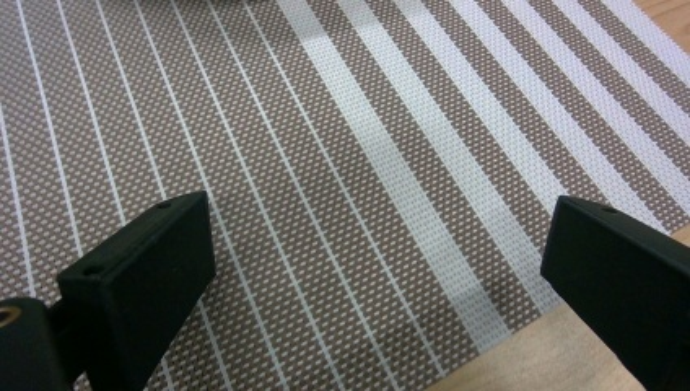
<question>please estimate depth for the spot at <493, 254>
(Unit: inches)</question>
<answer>4.3 in</answer>
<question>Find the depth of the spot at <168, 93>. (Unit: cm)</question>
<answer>12.2 cm</answer>
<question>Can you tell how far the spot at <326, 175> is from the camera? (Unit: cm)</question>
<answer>11.5 cm</answer>
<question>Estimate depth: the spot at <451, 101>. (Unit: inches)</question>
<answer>5.1 in</answer>
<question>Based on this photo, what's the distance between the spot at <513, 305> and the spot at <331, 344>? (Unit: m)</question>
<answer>0.054 m</answer>
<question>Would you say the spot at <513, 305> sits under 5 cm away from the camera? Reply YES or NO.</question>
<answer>NO</answer>
